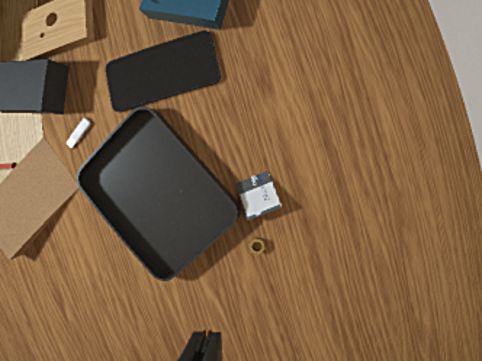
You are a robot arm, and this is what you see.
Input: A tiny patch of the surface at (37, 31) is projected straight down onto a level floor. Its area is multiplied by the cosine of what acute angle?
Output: ~1 degree
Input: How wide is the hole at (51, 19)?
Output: ~0.022 m
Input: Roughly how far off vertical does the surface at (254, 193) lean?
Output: ~64 degrees
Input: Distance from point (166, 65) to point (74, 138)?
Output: ~0.166 m
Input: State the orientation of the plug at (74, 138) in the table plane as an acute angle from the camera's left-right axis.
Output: ~47 degrees
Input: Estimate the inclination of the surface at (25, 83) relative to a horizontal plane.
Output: ~0 degrees
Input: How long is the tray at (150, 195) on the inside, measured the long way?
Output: ~0.189 m
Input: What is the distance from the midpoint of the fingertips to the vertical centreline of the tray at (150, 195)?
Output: ~0.148 m
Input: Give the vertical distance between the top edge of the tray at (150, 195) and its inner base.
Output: ~0.024 m
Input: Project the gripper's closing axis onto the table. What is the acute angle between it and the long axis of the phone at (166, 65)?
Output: ~13 degrees
